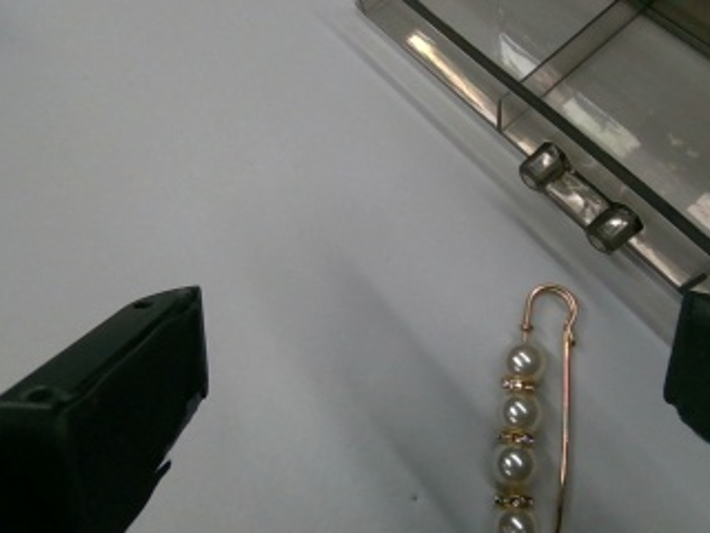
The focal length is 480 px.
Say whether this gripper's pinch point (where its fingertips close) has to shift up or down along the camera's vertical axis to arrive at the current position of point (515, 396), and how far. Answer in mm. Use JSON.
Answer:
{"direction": "down", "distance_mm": 28}

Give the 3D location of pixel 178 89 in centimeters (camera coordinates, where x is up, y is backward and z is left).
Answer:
(7.0, -19.4, 6.9)

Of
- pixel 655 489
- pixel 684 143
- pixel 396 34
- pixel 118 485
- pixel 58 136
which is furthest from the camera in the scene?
pixel 58 136

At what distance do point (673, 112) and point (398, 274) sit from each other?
9.9cm

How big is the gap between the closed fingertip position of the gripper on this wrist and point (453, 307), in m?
0.032

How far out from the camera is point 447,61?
16.7 cm

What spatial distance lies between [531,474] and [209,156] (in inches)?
5.83

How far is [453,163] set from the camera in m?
0.155

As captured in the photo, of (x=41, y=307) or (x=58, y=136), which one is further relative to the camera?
(x=58, y=136)

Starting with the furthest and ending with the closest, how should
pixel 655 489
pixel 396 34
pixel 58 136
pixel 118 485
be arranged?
pixel 58 136
pixel 396 34
pixel 655 489
pixel 118 485

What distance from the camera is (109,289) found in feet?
0.566

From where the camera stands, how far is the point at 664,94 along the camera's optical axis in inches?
5.67

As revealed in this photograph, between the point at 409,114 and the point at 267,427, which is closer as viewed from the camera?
the point at 267,427

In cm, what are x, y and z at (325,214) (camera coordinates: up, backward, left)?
(1.7, -16.1, 1.0)

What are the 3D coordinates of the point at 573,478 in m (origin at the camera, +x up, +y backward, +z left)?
(-0.054, -0.120, -0.056)

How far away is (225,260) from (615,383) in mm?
124

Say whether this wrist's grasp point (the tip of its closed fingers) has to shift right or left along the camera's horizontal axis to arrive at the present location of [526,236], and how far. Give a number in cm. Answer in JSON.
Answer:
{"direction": "right", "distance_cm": 3.6}

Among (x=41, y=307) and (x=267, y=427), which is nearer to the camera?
(x=267, y=427)

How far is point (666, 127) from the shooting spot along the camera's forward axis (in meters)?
0.141

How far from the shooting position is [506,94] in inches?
6.20

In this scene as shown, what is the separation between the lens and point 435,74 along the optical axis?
0.166 m

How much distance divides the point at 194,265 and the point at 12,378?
7.4cm

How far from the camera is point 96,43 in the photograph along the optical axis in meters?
0.215

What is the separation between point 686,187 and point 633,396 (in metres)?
0.063

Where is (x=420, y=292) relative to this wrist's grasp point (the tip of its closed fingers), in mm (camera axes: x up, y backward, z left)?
(-1, -33, -4)

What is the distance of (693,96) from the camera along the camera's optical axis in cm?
14.2

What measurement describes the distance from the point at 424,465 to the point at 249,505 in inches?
2.02
